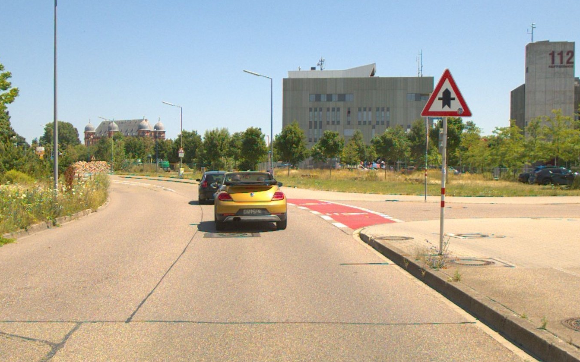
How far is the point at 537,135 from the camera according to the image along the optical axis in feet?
190

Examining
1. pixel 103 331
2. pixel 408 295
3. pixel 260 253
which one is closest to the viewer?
pixel 103 331

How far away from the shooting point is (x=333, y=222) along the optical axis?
61.7 ft

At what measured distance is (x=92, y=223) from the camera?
19.6m

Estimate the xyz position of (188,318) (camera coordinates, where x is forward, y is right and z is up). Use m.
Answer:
(7.00, -1.03, -1.32)

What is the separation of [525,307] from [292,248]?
21.4ft

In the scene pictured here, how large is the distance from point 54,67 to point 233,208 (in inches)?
485

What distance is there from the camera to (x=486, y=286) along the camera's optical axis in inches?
325

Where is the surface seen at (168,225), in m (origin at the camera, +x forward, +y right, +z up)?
(18.38, -3.23, -1.14)

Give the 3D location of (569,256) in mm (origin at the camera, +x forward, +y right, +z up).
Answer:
(10918, 4283, -1095)

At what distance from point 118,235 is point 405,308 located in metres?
9.58

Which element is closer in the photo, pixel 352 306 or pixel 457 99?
pixel 352 306

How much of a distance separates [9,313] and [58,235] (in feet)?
30.3

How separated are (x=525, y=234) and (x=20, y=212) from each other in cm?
1146

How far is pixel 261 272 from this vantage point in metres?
10.1

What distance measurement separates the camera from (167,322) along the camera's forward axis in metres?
6.79

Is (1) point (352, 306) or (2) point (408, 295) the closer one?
(1) point (352, 306)

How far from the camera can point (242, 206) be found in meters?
16.4

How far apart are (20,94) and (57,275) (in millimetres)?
18816

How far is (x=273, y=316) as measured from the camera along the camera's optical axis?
23.3 ft

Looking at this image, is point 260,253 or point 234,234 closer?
point 260,253

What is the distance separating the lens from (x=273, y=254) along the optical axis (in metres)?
12.3

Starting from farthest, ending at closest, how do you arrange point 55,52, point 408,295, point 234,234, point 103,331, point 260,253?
point 55,52
point 234,234
point 260,253
point 408,295
point 103,331
